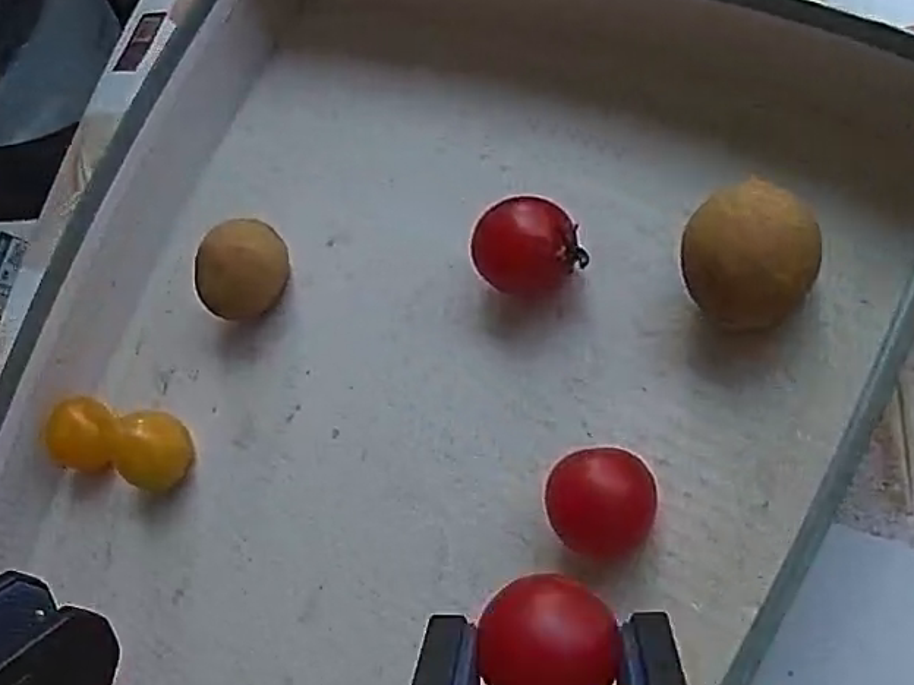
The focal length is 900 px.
- Planning a pinch grasp: is the small red tomato at (601, 492) narrower than the 0.9 centimeters finger gap?
- nope
- How wide is the brown fruit at (747, 248), so I know how far to open the claw, in cm?
- 2.8 centimeters
- Seen from the camera, which is farther off, the small red tomato at (601, 492) or the red cherry tomato at (544, 637)?
- the small red tomato
